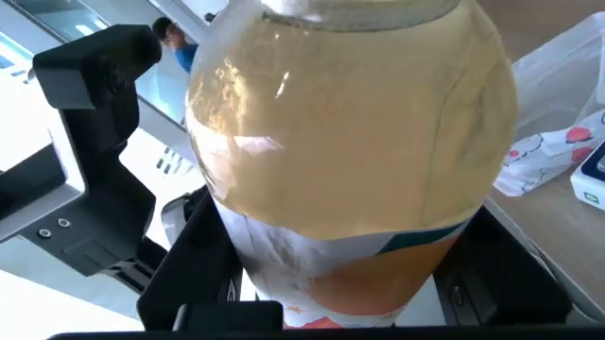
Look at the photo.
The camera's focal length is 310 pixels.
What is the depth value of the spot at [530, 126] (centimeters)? It's roughly 56.4 cm from the lens.
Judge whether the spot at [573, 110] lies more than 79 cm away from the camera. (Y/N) N
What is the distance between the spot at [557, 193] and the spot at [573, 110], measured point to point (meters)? The distance is about 0.164 m.
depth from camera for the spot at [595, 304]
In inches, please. The spot at [595, 304] sits about 14.6 in away.
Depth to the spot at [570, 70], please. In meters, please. Somewhere near 0.536 m.
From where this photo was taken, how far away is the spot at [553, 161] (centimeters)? Roughly 45.9 cm from the viewpoint.
